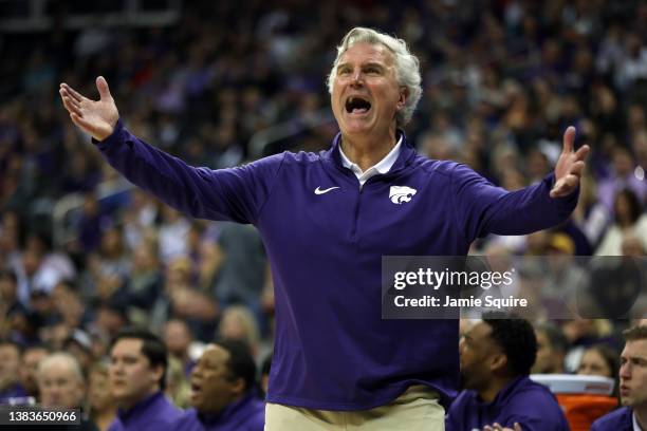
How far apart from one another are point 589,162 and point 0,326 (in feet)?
16.0

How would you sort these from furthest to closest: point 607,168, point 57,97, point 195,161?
point 57,97 > point 195,161 > point 607,168

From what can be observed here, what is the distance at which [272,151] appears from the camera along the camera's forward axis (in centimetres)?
2683

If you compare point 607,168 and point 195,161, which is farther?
point 195,161

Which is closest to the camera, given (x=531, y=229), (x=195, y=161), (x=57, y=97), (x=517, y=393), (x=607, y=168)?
(x=531, y=229)

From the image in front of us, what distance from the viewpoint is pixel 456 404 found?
9727 mm

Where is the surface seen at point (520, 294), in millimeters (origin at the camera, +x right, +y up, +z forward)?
(803, -321, 9906)

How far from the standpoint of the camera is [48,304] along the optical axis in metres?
20.4

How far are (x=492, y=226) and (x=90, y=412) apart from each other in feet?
22.1

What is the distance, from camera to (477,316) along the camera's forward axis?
9.91m

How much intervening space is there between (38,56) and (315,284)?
29294 mm

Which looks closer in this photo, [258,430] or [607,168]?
[258,430]

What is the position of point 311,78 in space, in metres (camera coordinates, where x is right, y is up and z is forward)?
(-0.15, 1.65, 29.36)

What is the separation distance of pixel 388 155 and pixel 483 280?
571mm

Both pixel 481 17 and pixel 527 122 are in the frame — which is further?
pixel 481 17

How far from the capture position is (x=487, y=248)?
16.3 meters

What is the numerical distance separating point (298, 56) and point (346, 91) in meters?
22.9

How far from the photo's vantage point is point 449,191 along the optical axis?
718 cm

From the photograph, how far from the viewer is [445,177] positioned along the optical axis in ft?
23.8

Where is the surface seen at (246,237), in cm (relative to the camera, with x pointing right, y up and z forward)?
(-60, -17, 1916)

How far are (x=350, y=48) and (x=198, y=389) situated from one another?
401 cm

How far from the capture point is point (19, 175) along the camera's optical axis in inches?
1149

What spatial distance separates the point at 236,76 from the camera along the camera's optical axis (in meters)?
30.6
